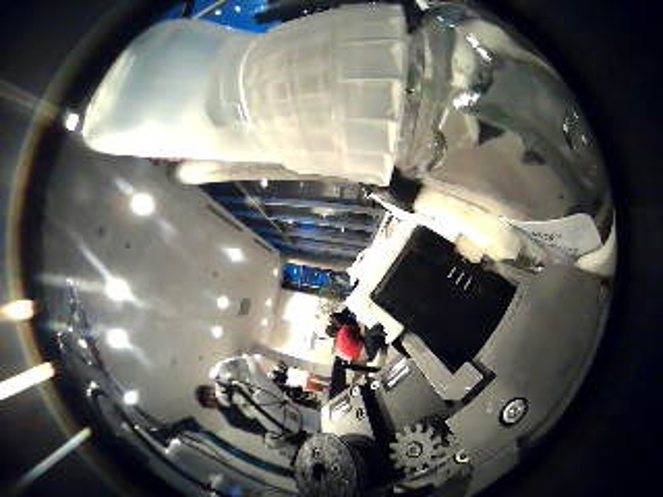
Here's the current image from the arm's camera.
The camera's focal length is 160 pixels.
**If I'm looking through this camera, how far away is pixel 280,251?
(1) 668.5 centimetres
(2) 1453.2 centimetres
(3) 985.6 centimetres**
(1) 668.5 centimetres

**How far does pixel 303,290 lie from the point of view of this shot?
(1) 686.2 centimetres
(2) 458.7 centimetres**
(1) 686.2 centimetres

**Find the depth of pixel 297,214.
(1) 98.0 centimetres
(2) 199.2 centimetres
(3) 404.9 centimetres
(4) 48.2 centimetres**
(3) 404.9 centimetres

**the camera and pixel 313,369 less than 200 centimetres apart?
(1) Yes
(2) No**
(2) No

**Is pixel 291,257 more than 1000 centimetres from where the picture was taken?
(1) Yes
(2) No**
(2) No

